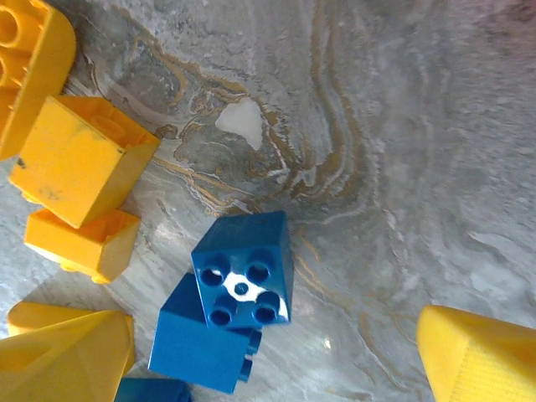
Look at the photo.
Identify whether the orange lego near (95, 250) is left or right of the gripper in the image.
left
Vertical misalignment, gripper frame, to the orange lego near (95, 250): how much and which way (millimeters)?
1 millimeter up
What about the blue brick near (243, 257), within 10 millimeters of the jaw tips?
no
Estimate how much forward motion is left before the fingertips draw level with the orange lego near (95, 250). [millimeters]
about 36 millimeters
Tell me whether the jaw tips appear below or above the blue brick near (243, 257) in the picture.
below
